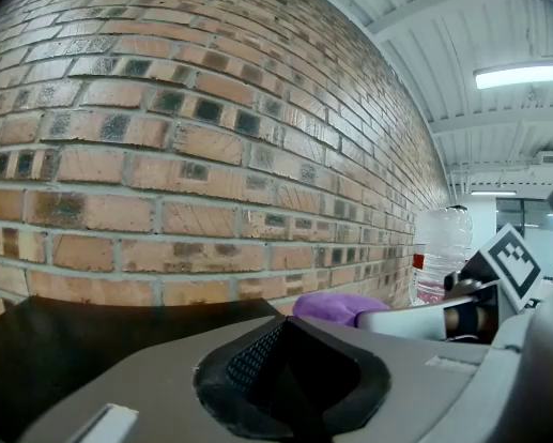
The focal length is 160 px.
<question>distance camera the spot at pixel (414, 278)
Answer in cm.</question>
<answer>51.5 centimeters</answer>
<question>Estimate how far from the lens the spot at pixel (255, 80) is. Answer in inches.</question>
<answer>10.8 inches</answer>
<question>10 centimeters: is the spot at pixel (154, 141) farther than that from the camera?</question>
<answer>Yep</answer>
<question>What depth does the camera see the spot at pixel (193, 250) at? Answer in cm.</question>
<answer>23.0 centimeters</answer>
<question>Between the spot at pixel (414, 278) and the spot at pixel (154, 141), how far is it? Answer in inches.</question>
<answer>34.8 inches</answer>
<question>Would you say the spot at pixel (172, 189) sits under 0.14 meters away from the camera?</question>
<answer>Nope</answer>
